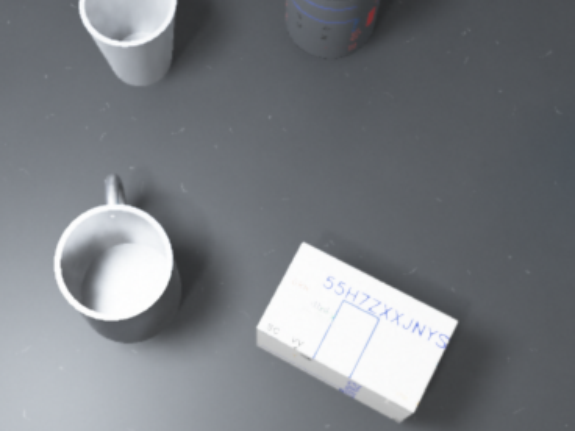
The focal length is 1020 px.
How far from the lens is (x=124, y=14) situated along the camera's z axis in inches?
32.53

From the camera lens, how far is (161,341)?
2.581ft

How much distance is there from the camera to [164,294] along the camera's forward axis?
0.71m

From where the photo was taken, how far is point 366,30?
82.9cm

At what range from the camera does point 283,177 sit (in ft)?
2.71

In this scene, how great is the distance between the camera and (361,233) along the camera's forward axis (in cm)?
81.6

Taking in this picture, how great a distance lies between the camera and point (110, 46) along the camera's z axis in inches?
29.68

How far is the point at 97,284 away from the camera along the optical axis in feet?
2.60

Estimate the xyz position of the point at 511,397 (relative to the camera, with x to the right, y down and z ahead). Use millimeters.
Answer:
(162, 133, 784)

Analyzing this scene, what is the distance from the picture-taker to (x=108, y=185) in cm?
73.3
